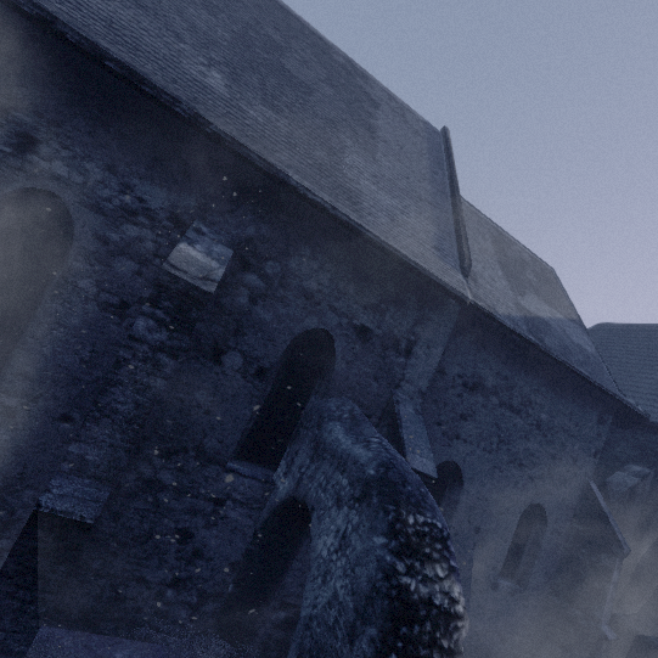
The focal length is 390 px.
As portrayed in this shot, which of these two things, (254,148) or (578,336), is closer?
(254,148)

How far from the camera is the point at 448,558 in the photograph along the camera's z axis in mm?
3490

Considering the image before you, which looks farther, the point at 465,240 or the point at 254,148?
the point at 465,240

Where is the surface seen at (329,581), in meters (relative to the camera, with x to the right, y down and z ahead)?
(0.01, 2.35, 3.58)

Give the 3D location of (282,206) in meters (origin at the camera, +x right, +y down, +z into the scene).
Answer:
(-0.75, -2.02, 6.47)

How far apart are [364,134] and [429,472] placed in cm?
740

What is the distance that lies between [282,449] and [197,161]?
4.89 meters

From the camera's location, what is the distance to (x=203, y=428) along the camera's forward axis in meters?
6.07

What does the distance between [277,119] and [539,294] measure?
8535mm

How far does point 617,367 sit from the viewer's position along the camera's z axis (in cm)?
1390

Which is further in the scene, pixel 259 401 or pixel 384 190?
pixel 384 190

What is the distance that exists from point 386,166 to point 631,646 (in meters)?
12.7

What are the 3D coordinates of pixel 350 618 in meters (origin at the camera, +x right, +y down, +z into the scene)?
(0.18, 2.29, 3.04)

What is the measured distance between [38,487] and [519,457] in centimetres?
909

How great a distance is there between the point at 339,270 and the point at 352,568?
4669 mm

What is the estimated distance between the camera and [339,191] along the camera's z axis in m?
6.99

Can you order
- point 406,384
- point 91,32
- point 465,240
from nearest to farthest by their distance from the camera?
point 91,32, point 406,384, point 465,240

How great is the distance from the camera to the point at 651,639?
8.86 meters

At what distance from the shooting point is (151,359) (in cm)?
482

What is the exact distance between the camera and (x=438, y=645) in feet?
9.58

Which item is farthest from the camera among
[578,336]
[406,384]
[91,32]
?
[578,336]

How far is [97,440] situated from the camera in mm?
4592

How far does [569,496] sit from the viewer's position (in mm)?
9443
